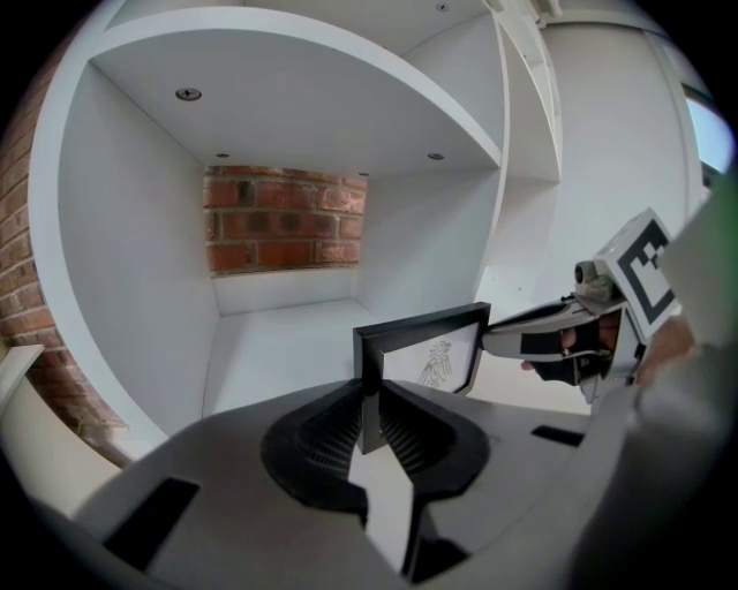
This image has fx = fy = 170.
the drawing at (x=437, y=361) camera depth:
13.5 centimeters
the drawing at (x=437, y=361) → the point at (x=243, y=217) length:
37.7 centimeters
distance from camera to the point at (x=239, y=311):
25.2 centimeters
depth reading for the point at (x=254, y=152):
13.6 centimeters
